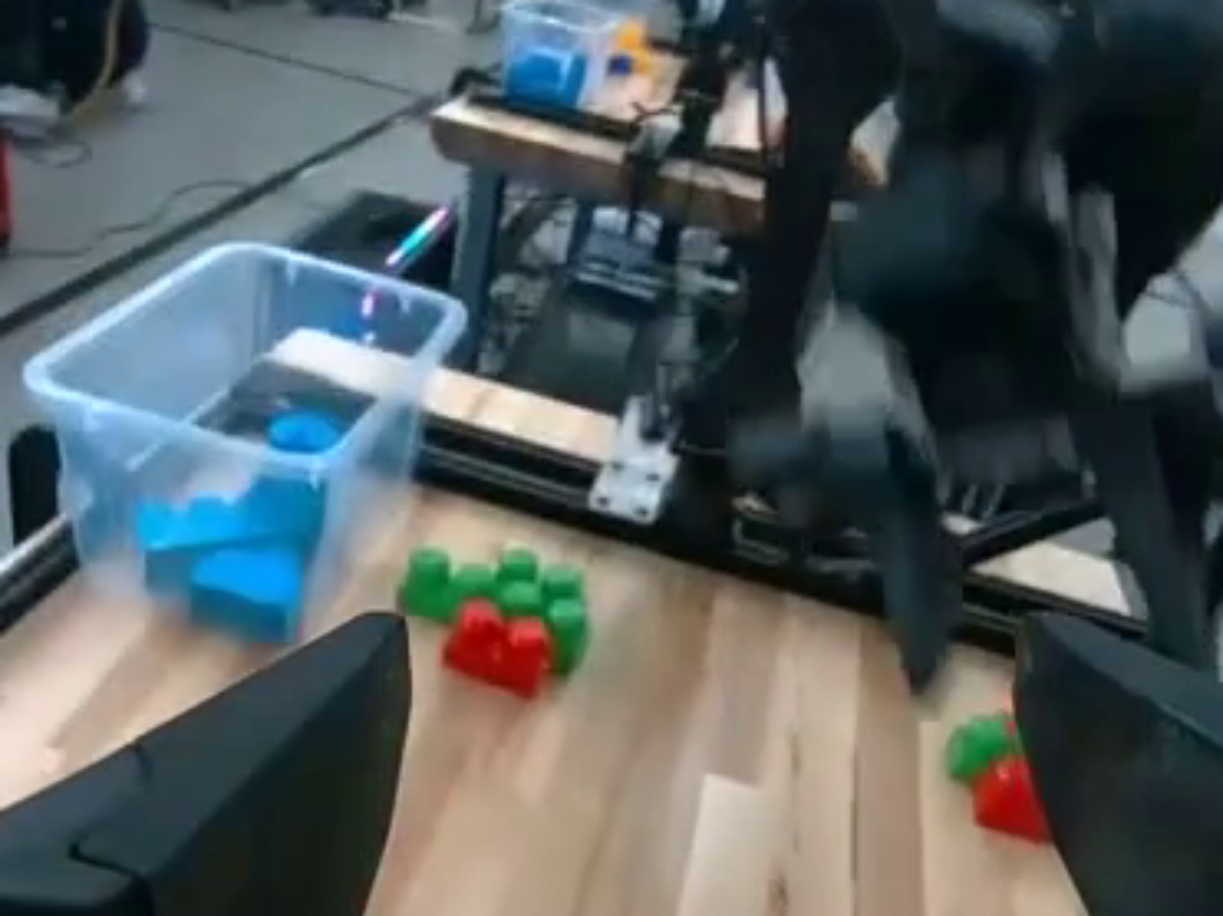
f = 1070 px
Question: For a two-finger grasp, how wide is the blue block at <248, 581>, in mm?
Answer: 68 millimeters

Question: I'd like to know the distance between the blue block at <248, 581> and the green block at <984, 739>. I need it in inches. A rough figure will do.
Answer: 18 inches

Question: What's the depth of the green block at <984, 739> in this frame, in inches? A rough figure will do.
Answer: 26 inches

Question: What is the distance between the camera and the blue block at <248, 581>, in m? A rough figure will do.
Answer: 0.63 meters

